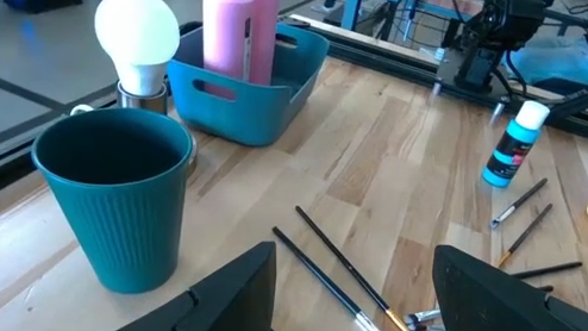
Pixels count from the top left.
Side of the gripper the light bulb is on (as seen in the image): left
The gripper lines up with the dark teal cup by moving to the left.
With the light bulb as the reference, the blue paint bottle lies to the right in the picture.
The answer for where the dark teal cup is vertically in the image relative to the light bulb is down.
